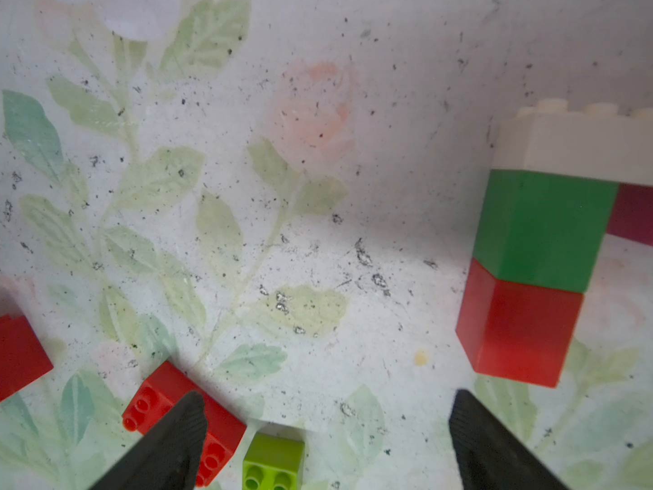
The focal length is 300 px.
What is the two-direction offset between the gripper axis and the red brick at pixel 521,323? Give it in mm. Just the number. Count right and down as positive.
75, -5
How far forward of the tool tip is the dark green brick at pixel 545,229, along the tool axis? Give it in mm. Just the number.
37
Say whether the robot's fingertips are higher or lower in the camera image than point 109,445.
higher
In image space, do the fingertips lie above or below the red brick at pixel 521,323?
below
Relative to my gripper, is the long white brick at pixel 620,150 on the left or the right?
right
